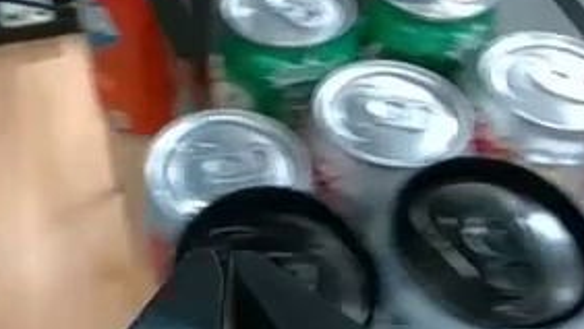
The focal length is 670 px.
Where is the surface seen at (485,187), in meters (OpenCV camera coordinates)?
(0.052, 0.006, 0.199)

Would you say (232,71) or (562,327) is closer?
(562,327)

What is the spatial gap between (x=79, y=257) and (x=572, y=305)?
407 mm

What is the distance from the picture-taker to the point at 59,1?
2.252 ft

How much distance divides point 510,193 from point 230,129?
0.319 feet

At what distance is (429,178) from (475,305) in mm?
38

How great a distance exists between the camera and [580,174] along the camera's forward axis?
10.72 inches

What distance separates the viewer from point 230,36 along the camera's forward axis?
0.285 meters

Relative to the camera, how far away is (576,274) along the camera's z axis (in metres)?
0.182

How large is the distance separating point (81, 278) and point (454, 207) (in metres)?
0.372

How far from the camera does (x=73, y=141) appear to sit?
0.581 meters

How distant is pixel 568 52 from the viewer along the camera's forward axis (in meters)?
0.293

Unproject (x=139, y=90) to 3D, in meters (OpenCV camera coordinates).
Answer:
(-0.085, -0.041, 0.363)

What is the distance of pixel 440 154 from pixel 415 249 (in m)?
0.073

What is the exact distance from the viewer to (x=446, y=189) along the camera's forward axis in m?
0.197

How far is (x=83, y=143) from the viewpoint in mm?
581

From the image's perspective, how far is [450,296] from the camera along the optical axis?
6.81 inches

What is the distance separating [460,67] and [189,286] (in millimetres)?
241

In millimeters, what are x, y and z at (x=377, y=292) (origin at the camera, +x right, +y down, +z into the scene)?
(20, 31, 170)
